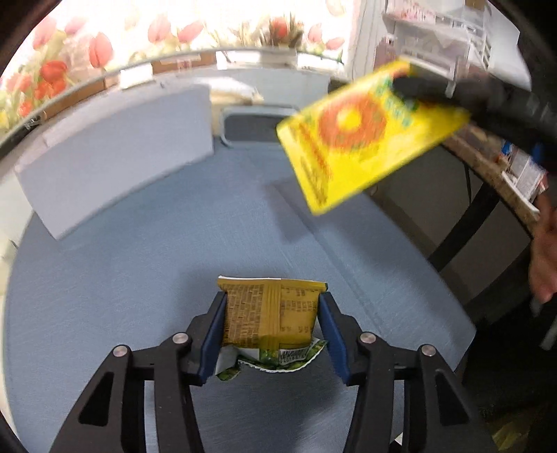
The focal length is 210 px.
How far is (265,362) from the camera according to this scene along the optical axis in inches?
3.79

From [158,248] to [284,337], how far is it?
15.9 centimetres

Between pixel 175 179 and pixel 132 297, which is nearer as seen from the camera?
pixel 132 297

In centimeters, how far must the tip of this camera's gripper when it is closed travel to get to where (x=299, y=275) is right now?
6.2

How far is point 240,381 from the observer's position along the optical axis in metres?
0.13

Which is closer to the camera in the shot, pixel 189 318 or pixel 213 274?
pixel 189 318

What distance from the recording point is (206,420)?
10.3 centimetres

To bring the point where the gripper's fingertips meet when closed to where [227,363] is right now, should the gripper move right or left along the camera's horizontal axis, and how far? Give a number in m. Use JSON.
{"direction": "left", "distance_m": 0.024}

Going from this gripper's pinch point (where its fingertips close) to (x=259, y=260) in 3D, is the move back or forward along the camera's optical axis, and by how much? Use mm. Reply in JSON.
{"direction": "forward", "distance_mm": 64}

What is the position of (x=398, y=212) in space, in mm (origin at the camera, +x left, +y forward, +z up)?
(-766, 1166, 181)

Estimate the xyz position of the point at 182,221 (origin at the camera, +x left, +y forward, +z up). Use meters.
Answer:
(0.100, 0.218, 0.021)

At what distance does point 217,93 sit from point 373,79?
0.972ft

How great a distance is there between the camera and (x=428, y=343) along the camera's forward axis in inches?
5.78

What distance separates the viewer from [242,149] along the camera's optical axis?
33.3 centimetres

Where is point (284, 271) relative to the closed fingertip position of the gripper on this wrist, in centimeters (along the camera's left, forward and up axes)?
(-0.9, 5.9, 0.8)

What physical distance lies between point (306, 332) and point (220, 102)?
37.6cm

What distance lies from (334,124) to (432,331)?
20.4 cm

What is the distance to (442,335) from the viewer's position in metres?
0.15

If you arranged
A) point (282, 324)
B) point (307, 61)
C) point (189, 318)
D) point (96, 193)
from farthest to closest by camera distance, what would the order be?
point (307, 61), point (96, 193), point (189, 318), point (282, 324)

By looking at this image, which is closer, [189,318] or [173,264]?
[189,318]

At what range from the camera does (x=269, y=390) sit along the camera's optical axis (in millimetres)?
124

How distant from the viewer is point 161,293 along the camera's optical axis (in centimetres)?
16.2

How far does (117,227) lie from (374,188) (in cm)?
125.1

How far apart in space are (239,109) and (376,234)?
27.2cm

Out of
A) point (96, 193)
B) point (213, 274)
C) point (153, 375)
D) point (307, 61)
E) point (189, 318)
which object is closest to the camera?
point (153, 375)

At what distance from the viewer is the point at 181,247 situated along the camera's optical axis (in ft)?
0.64

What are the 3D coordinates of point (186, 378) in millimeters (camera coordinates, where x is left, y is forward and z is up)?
(31, 60, -49)
